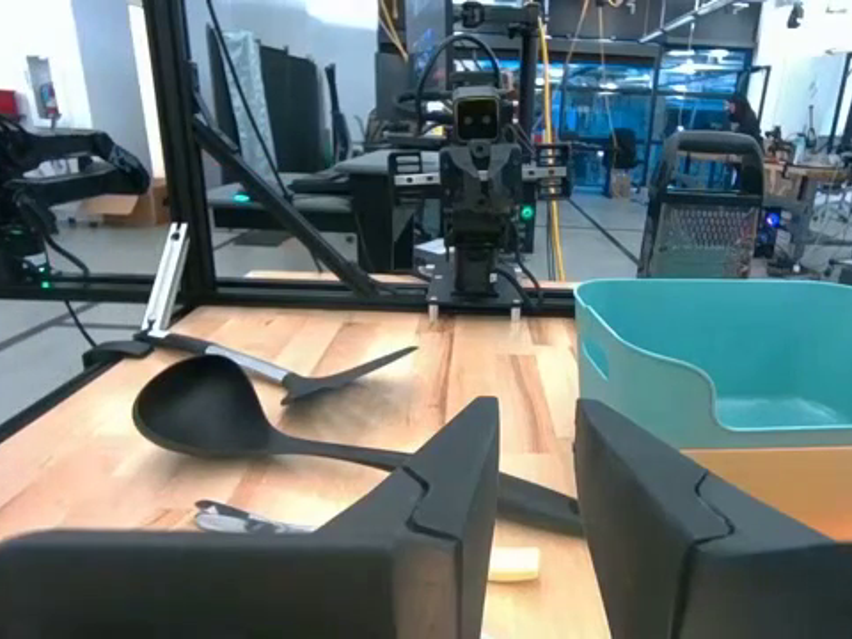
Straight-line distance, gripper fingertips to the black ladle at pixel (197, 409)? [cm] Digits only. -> 38.6
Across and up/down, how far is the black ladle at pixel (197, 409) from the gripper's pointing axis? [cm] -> 22.5 to the left; 15.0 down
